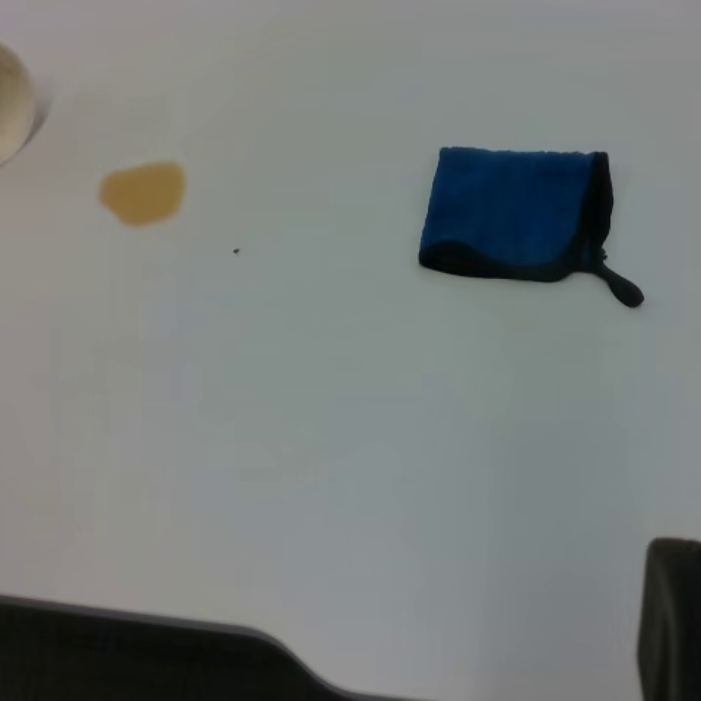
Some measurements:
(1) How far from the camera would you say the tea stain is?
Solution: 0.624 m
(2) How far from the camera would you say the blue rag is?
Solution: 0.606 m
(3) How wide should I open the fingers to get around the tea stain?
Solution: 0.055 m
